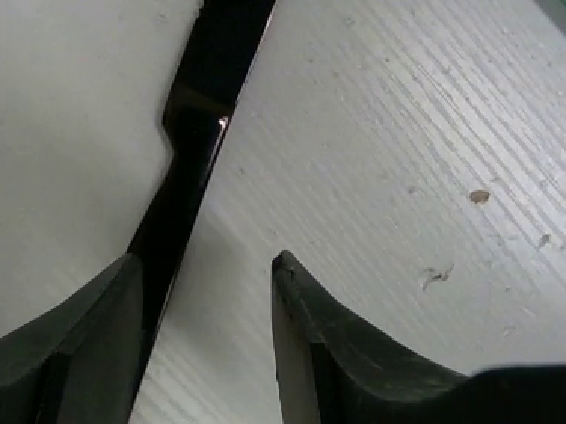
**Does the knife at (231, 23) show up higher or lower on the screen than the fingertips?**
The knife at (231, 23) is higher in the 2D image.

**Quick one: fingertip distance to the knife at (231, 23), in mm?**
I estimate 69 mm.

